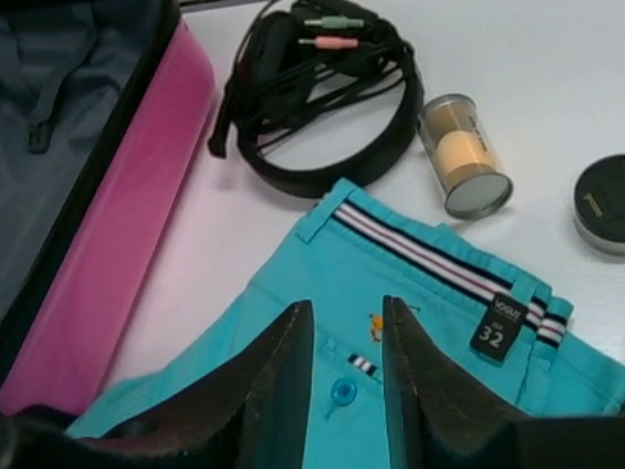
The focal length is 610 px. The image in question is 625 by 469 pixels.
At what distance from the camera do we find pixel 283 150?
523 millimetres

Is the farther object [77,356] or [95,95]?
[95,95]

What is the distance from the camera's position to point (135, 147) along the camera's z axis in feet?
1.518

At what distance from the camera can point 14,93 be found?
638 millimetres

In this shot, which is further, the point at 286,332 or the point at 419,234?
the point at 419,234

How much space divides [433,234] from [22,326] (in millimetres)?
262

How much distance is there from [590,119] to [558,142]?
1.18 inches

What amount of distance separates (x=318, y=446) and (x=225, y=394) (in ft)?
0.920

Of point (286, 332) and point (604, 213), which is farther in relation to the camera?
point (604, 213)

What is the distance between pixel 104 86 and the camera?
23.76 inches

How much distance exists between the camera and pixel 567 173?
0.411m

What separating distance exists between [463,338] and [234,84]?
0.293 m

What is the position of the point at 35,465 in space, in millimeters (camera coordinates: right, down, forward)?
(-17, 14, 38)

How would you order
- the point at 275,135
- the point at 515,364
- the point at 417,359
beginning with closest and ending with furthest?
the point at 417,359 → the point at 515,364 → the point at 275,135

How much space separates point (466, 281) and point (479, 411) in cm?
29.0

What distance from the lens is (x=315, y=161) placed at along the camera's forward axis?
504 mm

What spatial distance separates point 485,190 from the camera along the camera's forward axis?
1.308ft

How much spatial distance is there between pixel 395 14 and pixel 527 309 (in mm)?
338

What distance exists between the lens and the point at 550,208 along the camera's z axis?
0.403 m

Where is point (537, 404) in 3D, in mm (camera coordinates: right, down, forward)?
(123, 93, 321)

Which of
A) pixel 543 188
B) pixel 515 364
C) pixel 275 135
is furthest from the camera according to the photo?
pixel 275 135

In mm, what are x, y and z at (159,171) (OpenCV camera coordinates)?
(-121, -50, 495)

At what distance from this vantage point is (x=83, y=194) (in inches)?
16.67
